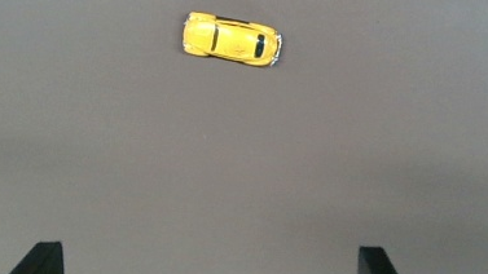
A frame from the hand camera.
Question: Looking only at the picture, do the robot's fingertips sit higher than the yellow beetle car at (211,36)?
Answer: No.

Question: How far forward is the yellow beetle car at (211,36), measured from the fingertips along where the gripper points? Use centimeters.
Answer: Approx. 38.9 centimeters.

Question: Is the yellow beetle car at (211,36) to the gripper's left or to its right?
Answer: Left, no doubt.

